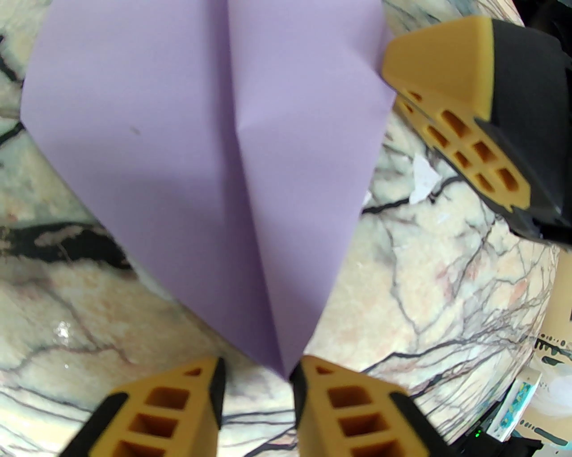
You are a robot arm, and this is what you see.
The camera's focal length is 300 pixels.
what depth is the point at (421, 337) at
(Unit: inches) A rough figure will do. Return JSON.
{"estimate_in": 5}
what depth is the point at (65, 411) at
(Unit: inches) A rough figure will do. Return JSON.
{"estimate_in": 3}
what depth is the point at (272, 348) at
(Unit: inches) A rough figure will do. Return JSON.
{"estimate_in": 4}
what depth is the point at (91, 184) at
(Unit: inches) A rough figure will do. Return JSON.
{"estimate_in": 3}
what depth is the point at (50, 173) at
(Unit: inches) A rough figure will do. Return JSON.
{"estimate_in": 3}
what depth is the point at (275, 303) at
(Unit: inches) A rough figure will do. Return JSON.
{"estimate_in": 4}
